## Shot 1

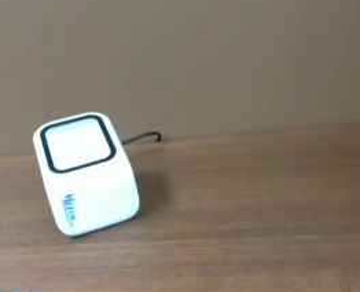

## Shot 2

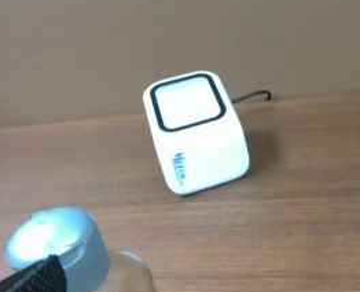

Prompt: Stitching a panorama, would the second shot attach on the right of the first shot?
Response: No

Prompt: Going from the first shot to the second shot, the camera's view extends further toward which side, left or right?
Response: Left

